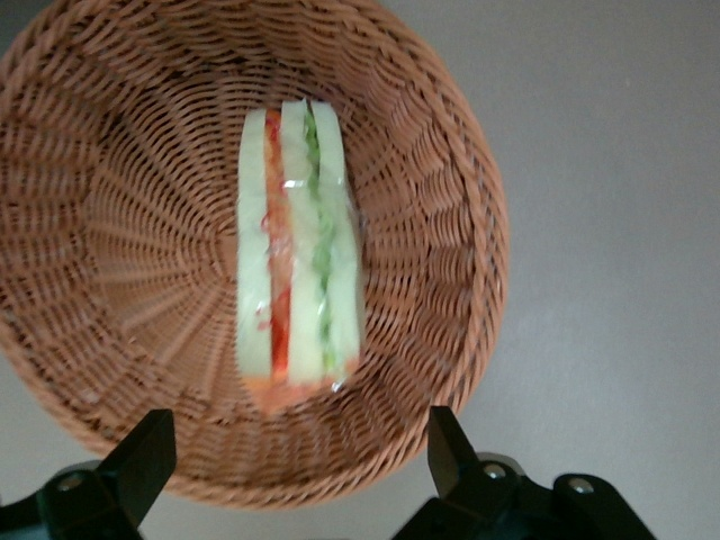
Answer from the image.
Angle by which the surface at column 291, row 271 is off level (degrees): 12
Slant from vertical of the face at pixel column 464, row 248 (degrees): 24
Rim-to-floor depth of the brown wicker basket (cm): 4.5
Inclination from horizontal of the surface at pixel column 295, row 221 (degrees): 31
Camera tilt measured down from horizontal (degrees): 78
